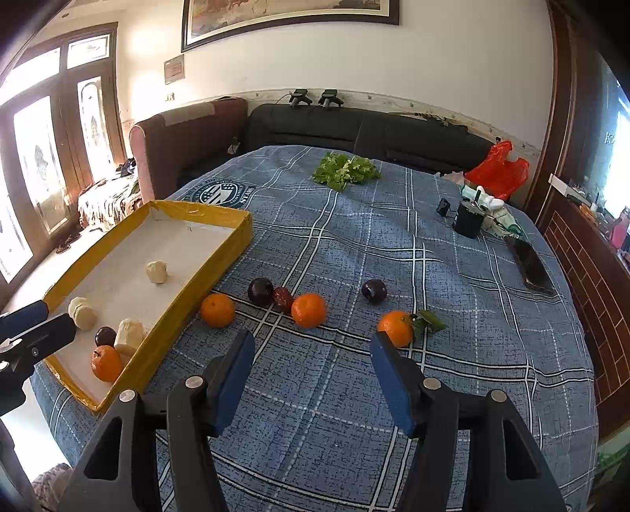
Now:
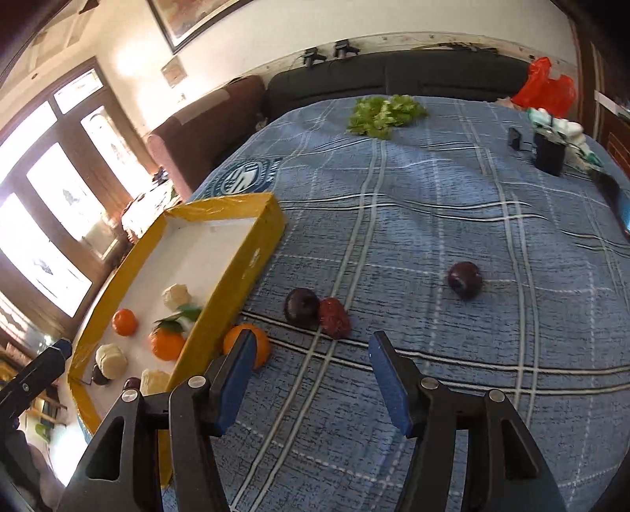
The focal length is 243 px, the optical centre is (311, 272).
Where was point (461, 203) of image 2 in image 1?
[383, 246]
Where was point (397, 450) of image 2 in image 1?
[321, 389]
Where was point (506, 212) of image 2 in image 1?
[414, 256]
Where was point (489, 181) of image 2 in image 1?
[408, 234]
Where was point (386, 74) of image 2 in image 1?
[358, 131]
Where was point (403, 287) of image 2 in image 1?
[330, 291]
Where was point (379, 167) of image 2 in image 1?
[329, 211]
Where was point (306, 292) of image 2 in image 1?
[267, 281]
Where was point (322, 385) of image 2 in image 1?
[269, 342]
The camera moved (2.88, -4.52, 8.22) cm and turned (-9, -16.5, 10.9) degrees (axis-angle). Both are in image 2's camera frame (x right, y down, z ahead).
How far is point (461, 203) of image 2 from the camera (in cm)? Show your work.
In image 1: (383, 246)
Lens distortion: too large to triangulate
Depth by eye ~ 20.6 cm
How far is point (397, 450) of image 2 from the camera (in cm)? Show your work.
In image 1: (321, 389)
Lens distortion: too large to triangulate
Depth by eye ~ 10.9 cm
